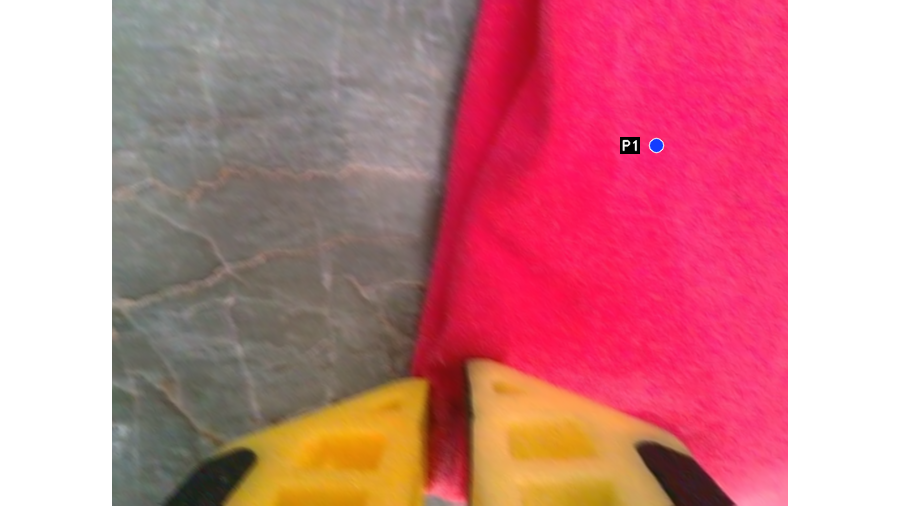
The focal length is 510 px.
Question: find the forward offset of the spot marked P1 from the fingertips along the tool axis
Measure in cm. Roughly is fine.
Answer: 3

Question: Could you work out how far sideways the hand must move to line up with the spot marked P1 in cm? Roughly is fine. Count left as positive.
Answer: -4

